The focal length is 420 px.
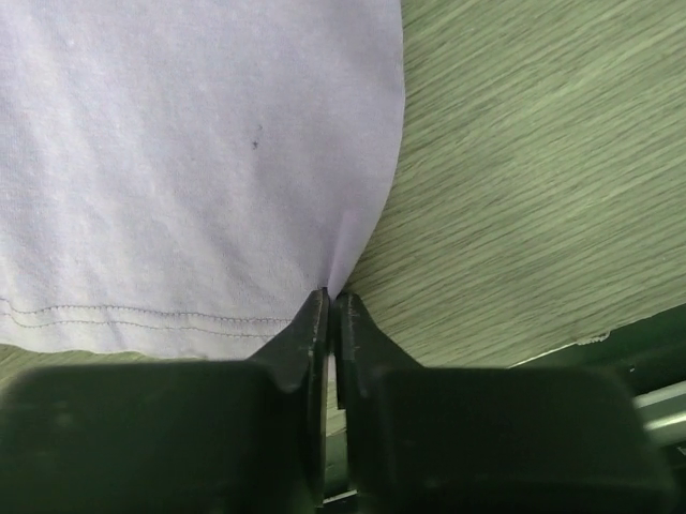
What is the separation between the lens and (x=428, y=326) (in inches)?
5.89

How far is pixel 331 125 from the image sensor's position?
5.20 inches

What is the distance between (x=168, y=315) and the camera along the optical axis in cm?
16.3

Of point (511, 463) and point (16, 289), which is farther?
point (16, 289)

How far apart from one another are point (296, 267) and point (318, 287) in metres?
0.011

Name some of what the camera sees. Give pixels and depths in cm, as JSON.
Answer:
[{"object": "lavender cloth", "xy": [192, 161], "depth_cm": 14.2}]

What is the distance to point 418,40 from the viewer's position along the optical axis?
12.2 centimetres

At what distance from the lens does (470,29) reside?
0.393 ft

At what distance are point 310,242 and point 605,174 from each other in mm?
96

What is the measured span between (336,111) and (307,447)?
97 millimetres

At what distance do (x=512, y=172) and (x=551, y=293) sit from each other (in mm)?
44

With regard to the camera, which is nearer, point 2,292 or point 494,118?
point 494,118

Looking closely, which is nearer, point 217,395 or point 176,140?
point 217,395

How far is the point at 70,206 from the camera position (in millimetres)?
153

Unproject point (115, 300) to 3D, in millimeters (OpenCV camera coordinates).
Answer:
(-90, 17, 163)

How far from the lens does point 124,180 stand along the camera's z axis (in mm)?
147

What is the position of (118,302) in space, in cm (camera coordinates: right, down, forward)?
(-8.9, 1.8, 16.3)

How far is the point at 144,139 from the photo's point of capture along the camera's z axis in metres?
0.142
